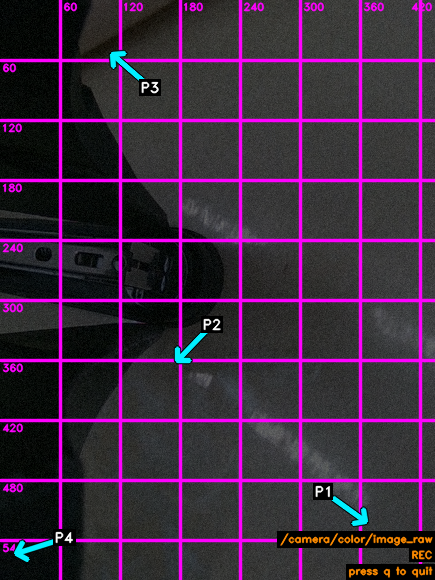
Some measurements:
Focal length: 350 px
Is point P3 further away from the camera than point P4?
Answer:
yes
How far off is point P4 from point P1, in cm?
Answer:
Around 12.6 cm, point to point.
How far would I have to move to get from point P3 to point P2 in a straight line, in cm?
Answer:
Somewhere around 15.2 cm.
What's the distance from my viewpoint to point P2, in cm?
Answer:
Roughly 14.9 cm.
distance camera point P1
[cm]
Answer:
About 12.0 cm.
